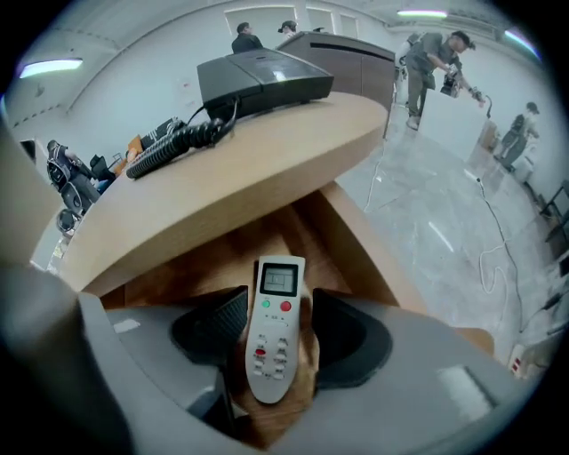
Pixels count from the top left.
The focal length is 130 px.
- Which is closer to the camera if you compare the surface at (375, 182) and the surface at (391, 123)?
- the surface at (375, 182)
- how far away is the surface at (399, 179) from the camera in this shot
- 0.624 m
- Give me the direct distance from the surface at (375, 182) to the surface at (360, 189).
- 0.124 m
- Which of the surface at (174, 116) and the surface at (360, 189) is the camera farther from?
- the surface at (174, 116)
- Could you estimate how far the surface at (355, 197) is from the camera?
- 0.601 m
